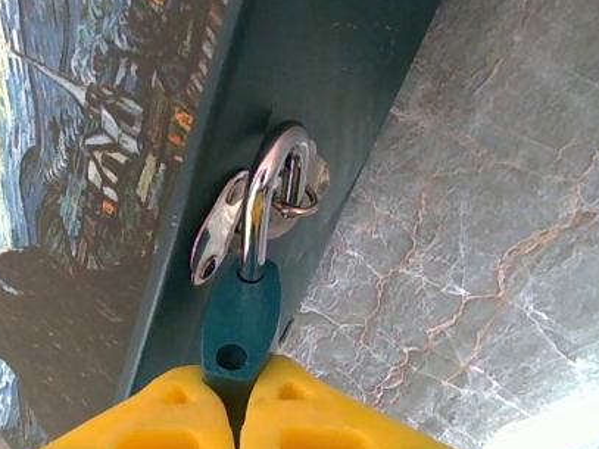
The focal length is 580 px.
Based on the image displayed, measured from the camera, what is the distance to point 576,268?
142mm

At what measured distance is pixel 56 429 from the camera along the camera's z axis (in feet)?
0.426

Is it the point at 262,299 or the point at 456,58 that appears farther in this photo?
the point at 456,58

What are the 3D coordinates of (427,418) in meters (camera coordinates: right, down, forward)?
(0.037, 0.056, 0.176)

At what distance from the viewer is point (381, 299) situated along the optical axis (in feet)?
0.559

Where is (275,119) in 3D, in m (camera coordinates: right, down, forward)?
(-0.004, -0.016, 0.087)

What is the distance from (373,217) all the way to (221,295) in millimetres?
80

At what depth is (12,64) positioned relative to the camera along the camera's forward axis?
0.314ft

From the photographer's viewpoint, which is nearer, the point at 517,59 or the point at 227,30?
the point at 227,30

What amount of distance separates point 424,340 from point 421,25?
0.086m

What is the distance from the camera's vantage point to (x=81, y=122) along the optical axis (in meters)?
0.090

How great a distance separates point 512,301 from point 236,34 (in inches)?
4.38

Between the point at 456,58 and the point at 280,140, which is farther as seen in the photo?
the point at 456,58

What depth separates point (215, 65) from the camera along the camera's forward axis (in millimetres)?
72

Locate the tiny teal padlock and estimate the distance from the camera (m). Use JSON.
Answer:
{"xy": [243, 318], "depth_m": 0.089}

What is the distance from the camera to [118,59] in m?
0.081

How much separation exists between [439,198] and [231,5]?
97 mm

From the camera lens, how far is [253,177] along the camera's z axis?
8.4 cm
